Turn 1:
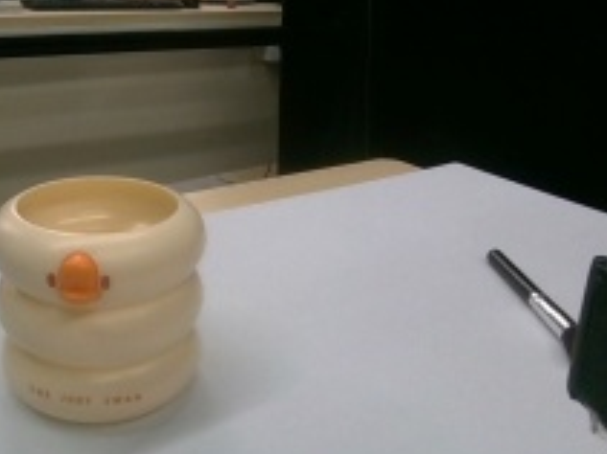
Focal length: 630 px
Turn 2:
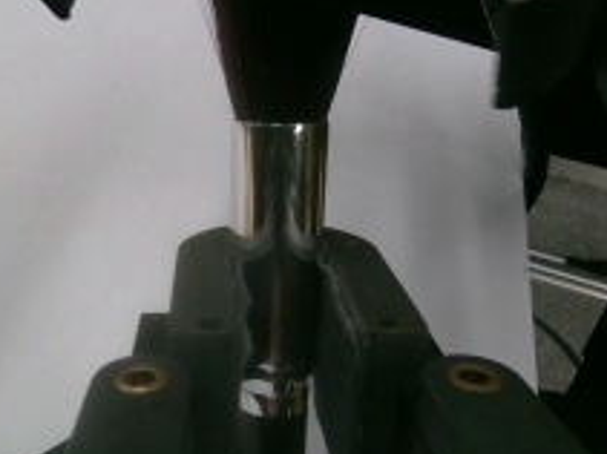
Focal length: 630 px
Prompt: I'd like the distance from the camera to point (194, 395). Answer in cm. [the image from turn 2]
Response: 7.4

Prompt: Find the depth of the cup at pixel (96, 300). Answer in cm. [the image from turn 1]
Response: 25.5

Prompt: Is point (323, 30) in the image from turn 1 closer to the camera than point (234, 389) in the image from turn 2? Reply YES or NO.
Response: NO

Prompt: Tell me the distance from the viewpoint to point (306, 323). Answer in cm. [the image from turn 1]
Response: 39.9

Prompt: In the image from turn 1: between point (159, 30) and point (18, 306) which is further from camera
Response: point (159, 30)

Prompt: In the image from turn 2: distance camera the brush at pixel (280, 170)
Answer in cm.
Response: 8.8

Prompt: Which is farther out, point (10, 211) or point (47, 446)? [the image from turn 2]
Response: point (10, 211)

